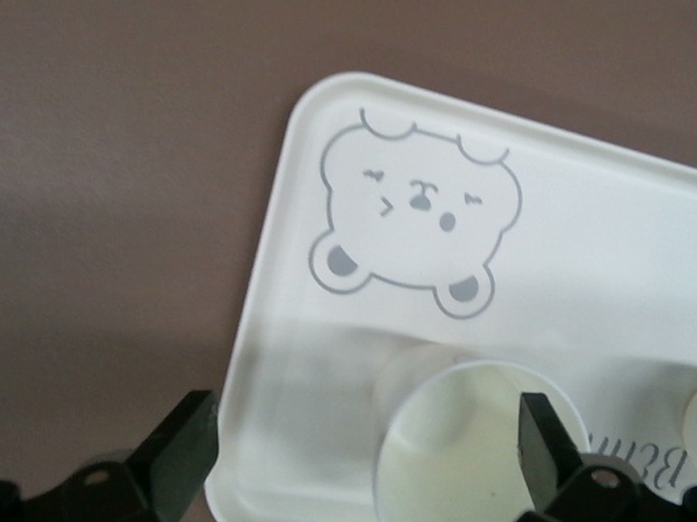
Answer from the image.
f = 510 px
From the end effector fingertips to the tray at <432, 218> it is 0.114 meters.
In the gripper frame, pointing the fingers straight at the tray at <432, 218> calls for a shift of 0.026 meters right and 0.059 meters up.
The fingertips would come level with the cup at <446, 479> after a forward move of 0.069 meters.
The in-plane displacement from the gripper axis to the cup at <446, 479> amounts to 0.032 meters right and 0.062 meters down.
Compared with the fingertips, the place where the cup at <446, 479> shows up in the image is lower.
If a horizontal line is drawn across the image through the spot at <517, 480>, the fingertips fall above it.
